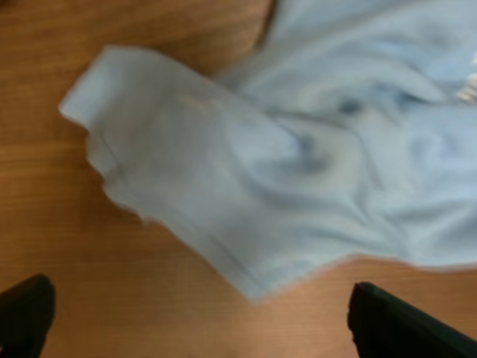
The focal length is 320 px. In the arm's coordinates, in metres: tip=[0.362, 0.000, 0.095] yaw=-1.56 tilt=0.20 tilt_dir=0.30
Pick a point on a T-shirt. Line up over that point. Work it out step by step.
T-shirt: at (307, 160)
Going straight down, the gripper lands at: (212, 189)
Offset right in the picture ≈ 0.055 m
Offset up in the picture ≈ 0.019 m
Picture right, in the arm's axes = (cos(yaw), sin(yaw)) = (cos(-1.56), sin(-1.56)) = (0.011, -1.000)
Picture up, in the arm's axes = (-sin(yaw), cos(yaw)) = (1.000, 0.011)
Move = offset right × picture right + offset up × picture up = 0.055 × (0.011, -1.000) + 0.019 × (1.000, 0.011) = (0.020, -0.055) m
Target = tip + move = (0.362, 0.000) + (0.020, -0.055) = (0.382, -0.055) m
Distance to move = √(0.020² + (-0.055)²) = 0.059 m
Lined up before the move (within 0.02 m)? 0.059 ≥ 0.02, so no
